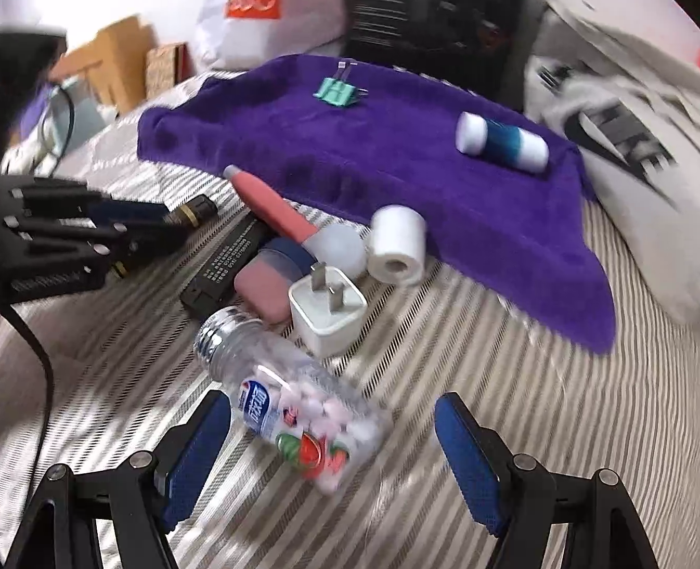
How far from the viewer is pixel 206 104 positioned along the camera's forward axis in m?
0.25

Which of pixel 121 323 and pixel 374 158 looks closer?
pixel 121 323

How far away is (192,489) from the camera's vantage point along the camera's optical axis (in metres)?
0.06

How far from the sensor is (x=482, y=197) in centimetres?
21.6

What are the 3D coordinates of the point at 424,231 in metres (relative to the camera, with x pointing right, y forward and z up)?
(0.039, 0.164, 0.028)

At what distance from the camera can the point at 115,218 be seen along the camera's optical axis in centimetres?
15.0

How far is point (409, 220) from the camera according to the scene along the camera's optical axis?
0.526ft

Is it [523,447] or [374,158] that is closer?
[523,447]

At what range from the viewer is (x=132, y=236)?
14.1 centimetres

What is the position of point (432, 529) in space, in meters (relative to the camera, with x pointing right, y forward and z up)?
(0.036, 0.100, -0.099)

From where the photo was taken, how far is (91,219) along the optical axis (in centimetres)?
14.1

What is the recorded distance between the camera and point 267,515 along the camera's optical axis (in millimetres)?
100

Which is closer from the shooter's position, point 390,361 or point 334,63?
point 390,361

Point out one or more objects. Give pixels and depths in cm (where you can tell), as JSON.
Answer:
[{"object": "clear candy bottle", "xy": [293, 400]}, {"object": "small white roll", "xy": [397, 250], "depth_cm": 14.9}, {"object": "white charger plug", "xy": [326, 311], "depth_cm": 12.8}]

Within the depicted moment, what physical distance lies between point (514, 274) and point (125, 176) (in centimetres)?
31.5

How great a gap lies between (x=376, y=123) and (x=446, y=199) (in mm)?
157

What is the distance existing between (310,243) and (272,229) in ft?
0.13

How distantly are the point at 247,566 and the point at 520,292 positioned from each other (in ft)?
0.62
